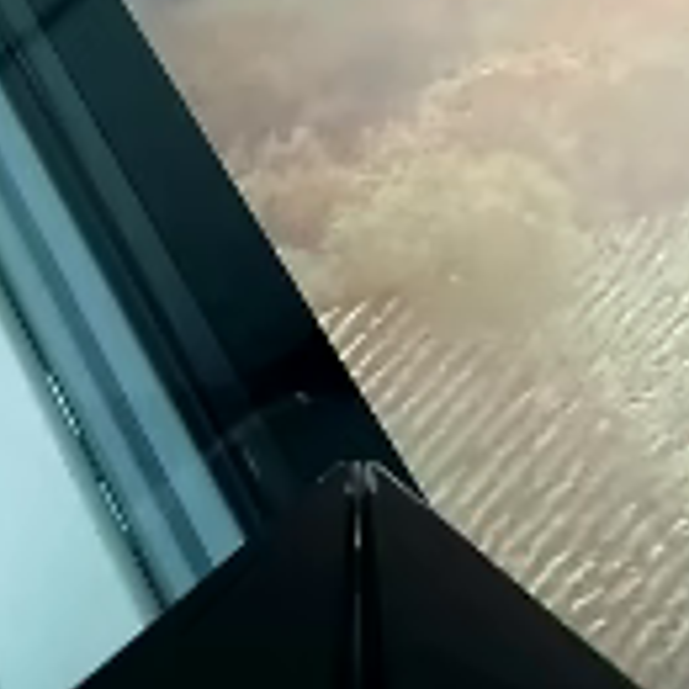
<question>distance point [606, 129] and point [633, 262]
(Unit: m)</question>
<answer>0.049</answer>
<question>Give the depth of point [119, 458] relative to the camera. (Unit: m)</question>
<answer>0.460</answer>
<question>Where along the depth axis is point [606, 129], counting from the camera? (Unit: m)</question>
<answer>0.415</answer>
